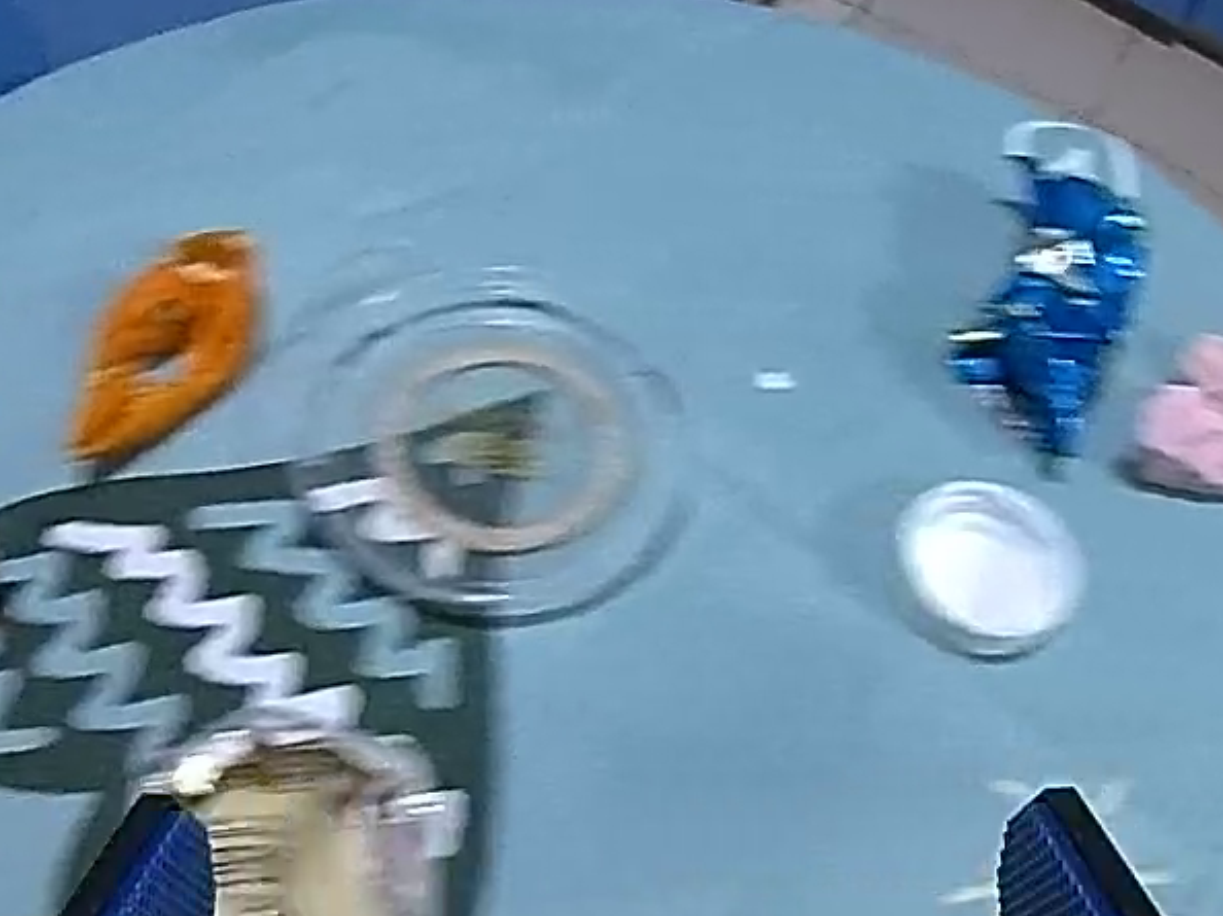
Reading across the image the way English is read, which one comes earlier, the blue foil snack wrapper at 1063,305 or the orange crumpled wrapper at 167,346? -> the orange crumpled wrapper
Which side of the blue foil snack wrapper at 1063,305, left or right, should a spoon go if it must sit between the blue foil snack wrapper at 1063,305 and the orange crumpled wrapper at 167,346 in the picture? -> left
